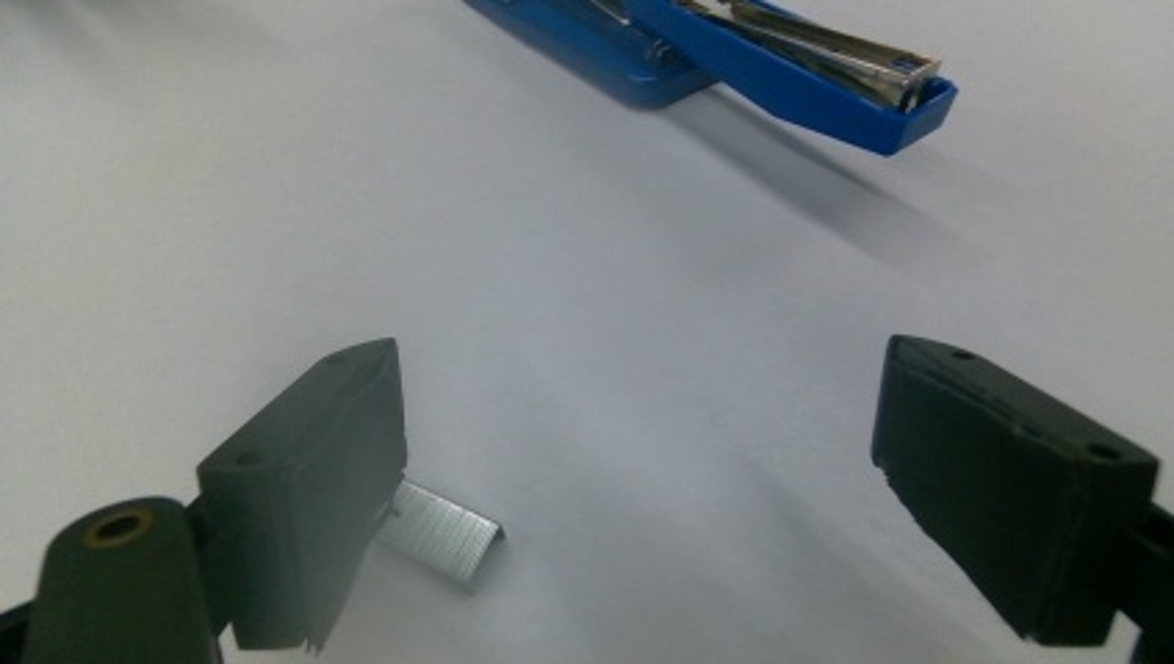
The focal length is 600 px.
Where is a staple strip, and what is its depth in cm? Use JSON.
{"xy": [441, 529], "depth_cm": 12.5}
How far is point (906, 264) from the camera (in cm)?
16.4
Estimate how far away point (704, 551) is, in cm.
12.1
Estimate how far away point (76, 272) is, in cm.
17.6
